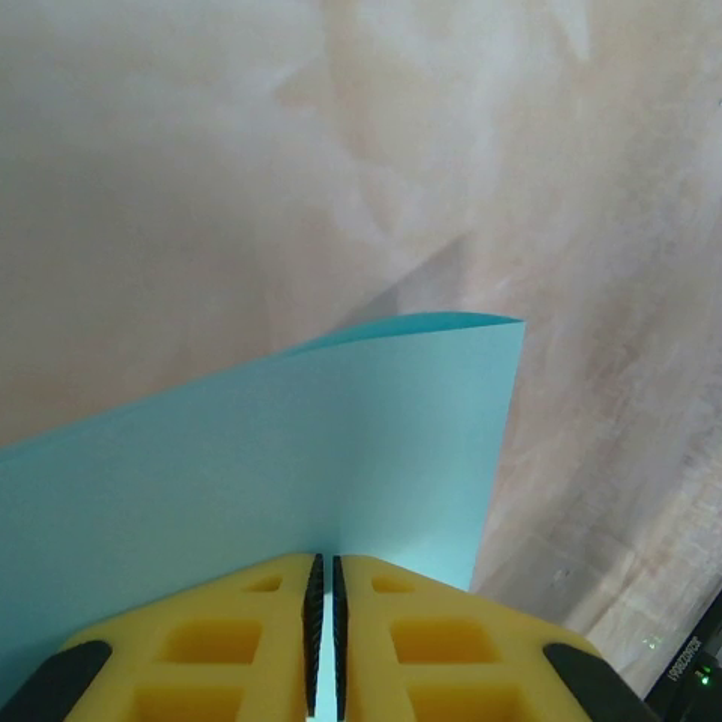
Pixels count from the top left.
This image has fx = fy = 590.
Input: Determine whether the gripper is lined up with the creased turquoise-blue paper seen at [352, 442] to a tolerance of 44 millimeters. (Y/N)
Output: Y
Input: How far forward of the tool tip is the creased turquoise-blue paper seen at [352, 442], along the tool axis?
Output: Roughly 0.6 centimeters.
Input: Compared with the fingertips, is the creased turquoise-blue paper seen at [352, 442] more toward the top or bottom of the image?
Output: Top.
